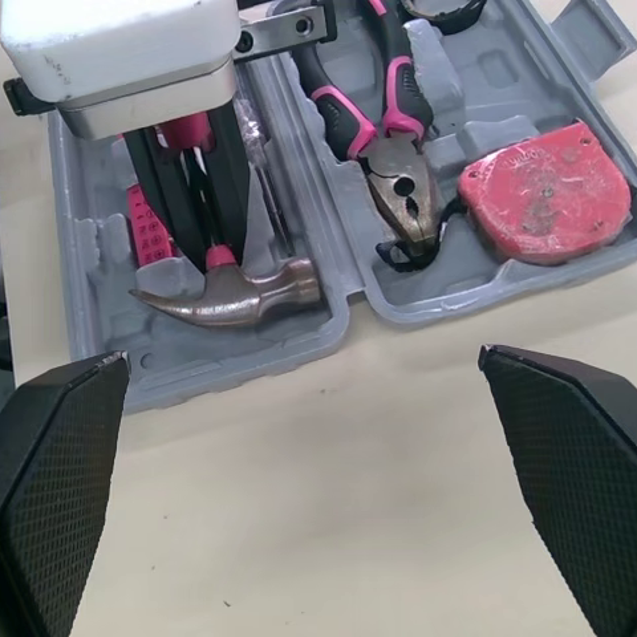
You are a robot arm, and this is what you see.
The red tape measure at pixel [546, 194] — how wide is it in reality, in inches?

Roughly 2.3 in.

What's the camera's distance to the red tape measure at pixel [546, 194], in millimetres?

Roughly 207 mm.

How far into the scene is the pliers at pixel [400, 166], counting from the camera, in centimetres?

Roughly 22.9 cm.

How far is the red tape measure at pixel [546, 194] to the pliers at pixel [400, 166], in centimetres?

Roughly 6.0 cm.

